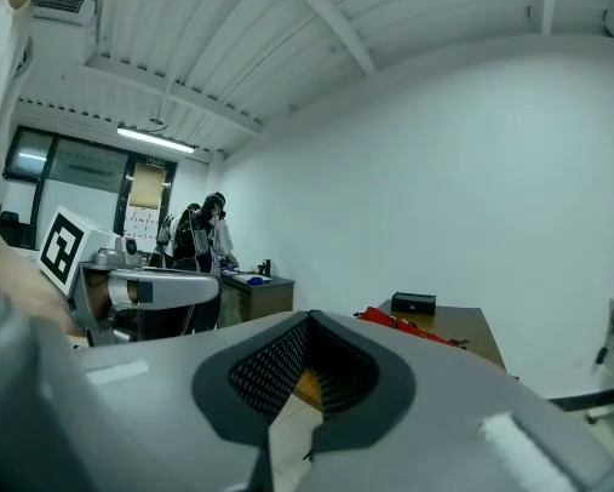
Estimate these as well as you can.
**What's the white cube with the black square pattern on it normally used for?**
visual marker for position tracking

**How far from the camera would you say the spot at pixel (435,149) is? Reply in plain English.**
About 0.97 m.

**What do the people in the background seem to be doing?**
standing by a desk, task unclear

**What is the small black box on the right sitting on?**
a brown table

